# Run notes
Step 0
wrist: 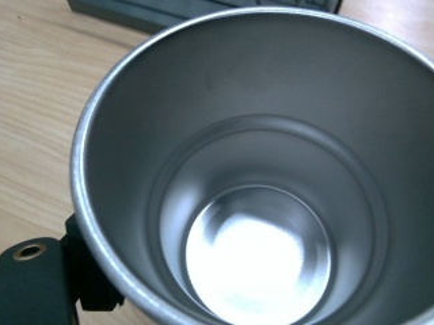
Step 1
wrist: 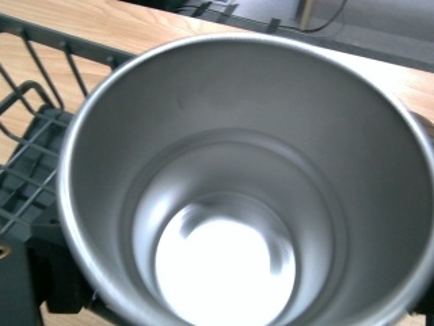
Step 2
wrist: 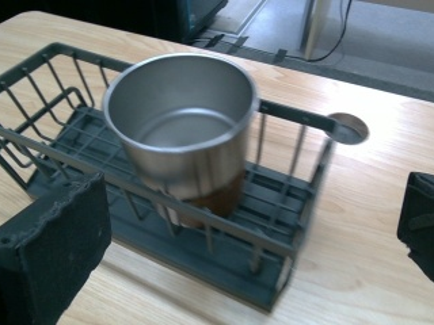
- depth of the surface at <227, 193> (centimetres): 17
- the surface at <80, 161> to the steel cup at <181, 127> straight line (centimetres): 7
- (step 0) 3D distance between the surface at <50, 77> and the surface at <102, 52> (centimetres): 4
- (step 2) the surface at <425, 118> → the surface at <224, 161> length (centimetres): 30
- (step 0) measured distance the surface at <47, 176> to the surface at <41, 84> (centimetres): 9
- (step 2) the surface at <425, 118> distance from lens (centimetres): 32
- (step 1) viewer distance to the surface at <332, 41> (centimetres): 140
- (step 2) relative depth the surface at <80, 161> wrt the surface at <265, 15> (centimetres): -166
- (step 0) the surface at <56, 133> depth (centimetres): 21
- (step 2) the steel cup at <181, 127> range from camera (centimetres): 20
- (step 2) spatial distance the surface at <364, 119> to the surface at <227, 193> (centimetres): 23
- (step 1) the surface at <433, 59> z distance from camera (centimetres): 133
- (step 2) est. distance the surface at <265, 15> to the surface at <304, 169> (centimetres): 182
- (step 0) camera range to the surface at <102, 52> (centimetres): 25
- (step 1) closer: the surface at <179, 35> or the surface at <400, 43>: surface at <179, 35>
